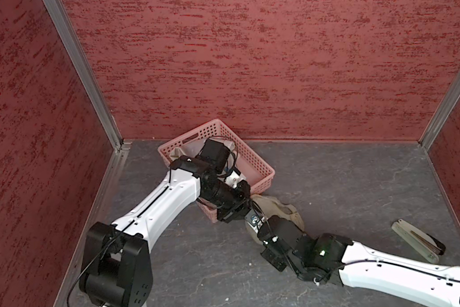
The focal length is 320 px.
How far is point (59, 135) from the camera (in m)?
0.919
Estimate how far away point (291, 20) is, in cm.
90.9
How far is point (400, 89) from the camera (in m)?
1.091
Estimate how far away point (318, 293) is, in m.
0.877
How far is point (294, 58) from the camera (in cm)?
100.3
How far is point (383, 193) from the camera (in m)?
1.094
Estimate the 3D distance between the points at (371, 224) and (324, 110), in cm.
42.6
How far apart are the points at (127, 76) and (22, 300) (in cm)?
69.3
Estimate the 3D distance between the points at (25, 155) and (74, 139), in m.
0.231
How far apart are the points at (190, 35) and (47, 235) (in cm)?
68.2
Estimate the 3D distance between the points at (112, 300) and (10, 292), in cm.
42.7
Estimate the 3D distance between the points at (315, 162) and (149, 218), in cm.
77.2
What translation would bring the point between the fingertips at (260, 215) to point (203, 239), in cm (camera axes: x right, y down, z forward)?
-17.2, 9.3, 14.7
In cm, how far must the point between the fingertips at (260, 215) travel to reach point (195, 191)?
25.3
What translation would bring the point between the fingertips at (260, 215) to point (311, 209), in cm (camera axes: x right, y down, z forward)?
16.7, 0.8, 22.0
